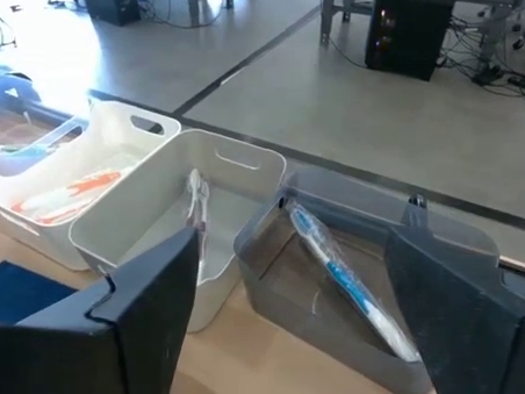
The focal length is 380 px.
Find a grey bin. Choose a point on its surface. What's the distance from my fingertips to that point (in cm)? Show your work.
Where the fingertips would meet: at (302, 245), depth ≈ 10.9 cm
Grey bin: at (281, 270), depth ≈ 38.9 cm
Ahead = object depth − fingertip depth = 38.9 − 10.9 = 28.0 cm
Right of the fingertips ≈ 0.6 cm
Down from the fingertips ≈ 7.3 cm
Distance = √(ahead² + right² + down²) = √(28.0² + 0.6² + 7.3²) = 28.9 cm
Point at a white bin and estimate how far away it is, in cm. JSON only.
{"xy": [136, 215], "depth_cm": 40.7}
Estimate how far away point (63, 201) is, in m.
0.427
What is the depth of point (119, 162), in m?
0.518
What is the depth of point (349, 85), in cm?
249.9
